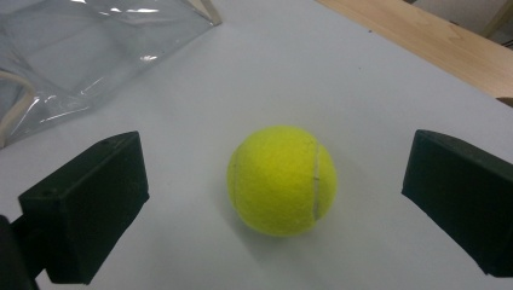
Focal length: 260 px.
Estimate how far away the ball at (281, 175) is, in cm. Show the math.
Real span: about 6.2 cm
Edges: (281, 126), (281, 236)
Span in the image = 236 - 126 = 110 px
Depth = focal length * real span / span in the image = 260 * 6.2 / 110 = 14.7 cm
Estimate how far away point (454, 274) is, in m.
0.16
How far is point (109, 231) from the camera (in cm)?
6.9
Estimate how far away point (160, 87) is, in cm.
25.3
